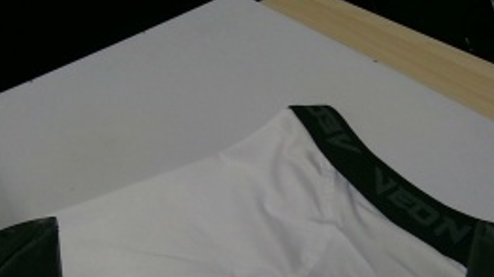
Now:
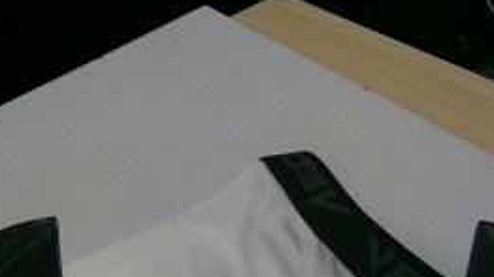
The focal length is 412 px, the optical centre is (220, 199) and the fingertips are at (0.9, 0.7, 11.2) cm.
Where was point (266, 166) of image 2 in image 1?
[294, 112]
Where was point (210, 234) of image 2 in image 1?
[245, 166]
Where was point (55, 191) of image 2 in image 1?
[110, 136]
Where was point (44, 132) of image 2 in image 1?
[96, 91]
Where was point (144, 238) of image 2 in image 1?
[190, 168]
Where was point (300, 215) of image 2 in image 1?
[320, 150]
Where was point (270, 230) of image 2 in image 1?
[296, 160]
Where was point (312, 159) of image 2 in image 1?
[330, 110]
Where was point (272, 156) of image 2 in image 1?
[298, 106]
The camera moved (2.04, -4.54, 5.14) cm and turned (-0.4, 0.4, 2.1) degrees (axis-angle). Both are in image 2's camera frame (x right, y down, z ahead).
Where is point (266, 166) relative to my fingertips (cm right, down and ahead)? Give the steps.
In image 1: (294, 112)
Lens distortion: small
With the camera's turn undone = (294, 112) rotated by (0.4, -0.4, -2.1) degrees = (288, 106)
Shift in y = 106 - 166 = -60 px
Pixels from centre = 106 - 199 = -93 px
Depth = (focal length · move down - pixels from centre · move ahead) / shift = (412 · (-4.54) - (-93) · 5.14) / (-60) = (-1870.48 - (-478.02)) / (-60) = -1392.46 / (-60) = 23.2 cm
Right of the camera = (x - centre x) · depth / focal length = (266 - 220) · 23.2 / 412 = 2.6 cm
Down from the camera = (y - centre y) · depth / focal length = (166 - 199) · 23.2 / 412 = -1.9 cm
From the fingertips = (right, down, depth) - fingertips = (2.6, -1.9, 23.2) - (0.9, 0.7, 11.2) = (1.7, -2.6, 12.0) cm
Is that point where the fingertips would close? no
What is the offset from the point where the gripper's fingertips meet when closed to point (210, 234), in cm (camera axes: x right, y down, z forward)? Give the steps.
In image 1: (245, 166)
Lens distortion: small
With the camera's turn undone = (245, 166) rotated by (0.4, -0.4, -2.1) degrees = (241, 162)
Shift in y = 162 - 234 = -72 px
Pixels from centre = 162 - 199 = -37 px
Depth = (focal length · move down - pixels from centre · move ahead) / shift = (412 · (-4.54) - (-37) · 5.14) / (-72) = (-1870.48 - (-190.18)) / (-72) = -1680.3 / (-72) = 23.3 cm
Right of the camera = (x - centre x) · depth / focal length = (210 - 220) · 23.3 / 412 = -0.6 cm
Down from the camera = (y - centre y) · depth / focal length = (234 - 199) · 23.3 / 412 = 2.0 cm
From the fingertips = (right, down, depth) - fingertips = (-0.6, 2.0, 23.3) - (0.9, 0.7, 11.2) = (-1.5, 1.3, 12.1) cm
Is that point where the fingertips would close? no
